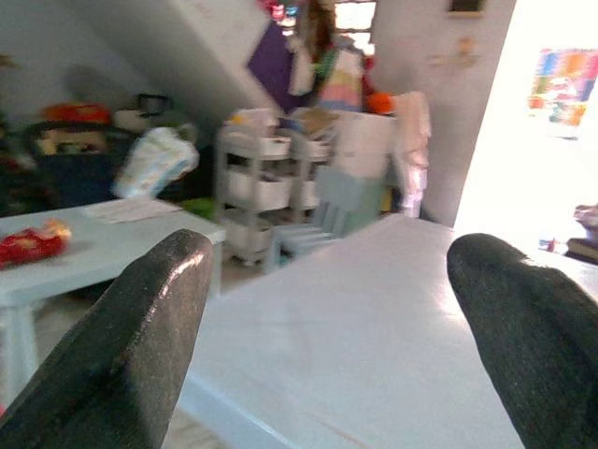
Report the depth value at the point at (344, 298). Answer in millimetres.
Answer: 477
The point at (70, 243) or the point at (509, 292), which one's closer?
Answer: point at (509, 292)
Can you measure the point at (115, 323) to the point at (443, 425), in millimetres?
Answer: 307
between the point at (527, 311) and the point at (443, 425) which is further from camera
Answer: point at (443, 425)
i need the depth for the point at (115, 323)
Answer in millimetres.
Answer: 64
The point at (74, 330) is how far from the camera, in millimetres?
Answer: 66
